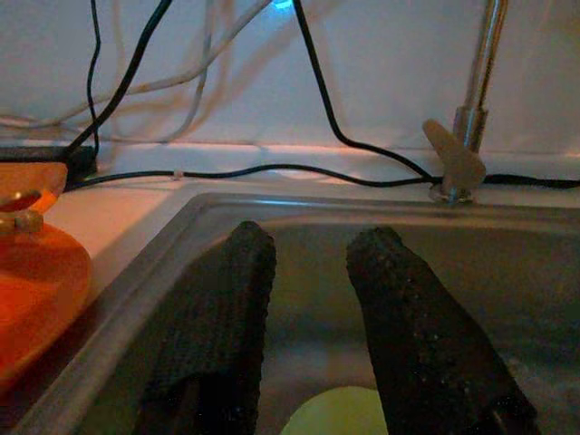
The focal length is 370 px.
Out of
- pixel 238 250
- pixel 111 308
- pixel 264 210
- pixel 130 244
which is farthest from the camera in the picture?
pixel 264 210

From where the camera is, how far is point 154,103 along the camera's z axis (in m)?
0.398

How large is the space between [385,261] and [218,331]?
0.130ft

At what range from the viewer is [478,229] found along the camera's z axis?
33.0 centimetres

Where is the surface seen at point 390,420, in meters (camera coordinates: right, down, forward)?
(0.021, 0.042, 0.073)

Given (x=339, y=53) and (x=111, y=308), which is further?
(x=339, y=53)

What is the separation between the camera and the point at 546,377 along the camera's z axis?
0.360m

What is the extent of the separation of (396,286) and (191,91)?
0.368 m

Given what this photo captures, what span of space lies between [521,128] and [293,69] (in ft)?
0.834

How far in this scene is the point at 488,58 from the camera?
314mm

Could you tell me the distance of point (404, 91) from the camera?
376mm

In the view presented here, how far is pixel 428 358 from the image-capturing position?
0.061 metres

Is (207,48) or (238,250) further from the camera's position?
(207,48)

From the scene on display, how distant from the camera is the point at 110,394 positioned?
0.547 feet

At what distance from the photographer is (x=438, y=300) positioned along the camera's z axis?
0.223 feet

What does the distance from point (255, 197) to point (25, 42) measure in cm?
29.1

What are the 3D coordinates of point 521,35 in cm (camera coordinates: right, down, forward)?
(22.8, -17.2, 35.2)

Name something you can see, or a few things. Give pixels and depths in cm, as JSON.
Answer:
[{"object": "green plate", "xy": [335, 416], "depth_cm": 32.3}]
